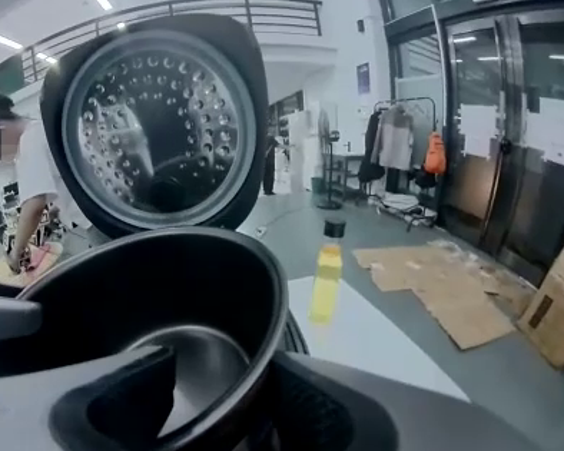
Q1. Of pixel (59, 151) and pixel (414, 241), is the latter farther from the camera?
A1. Yep.

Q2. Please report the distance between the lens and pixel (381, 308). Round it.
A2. I'd estimate 1.4m.

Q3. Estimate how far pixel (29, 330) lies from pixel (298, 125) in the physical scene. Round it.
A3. Around 5.0m, point to point.

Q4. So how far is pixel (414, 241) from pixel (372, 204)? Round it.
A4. approx 1.2m

